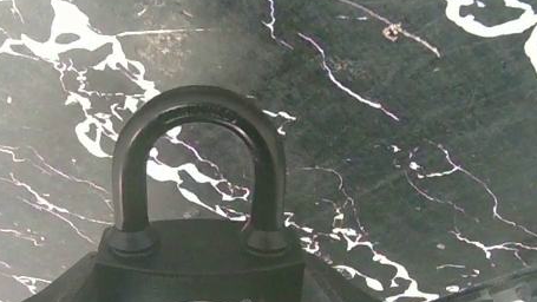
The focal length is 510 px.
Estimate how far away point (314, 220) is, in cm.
24.5
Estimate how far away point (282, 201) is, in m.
0.135
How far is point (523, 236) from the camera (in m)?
0.240
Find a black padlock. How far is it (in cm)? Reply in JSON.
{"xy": [197, 276], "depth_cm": 12.6}
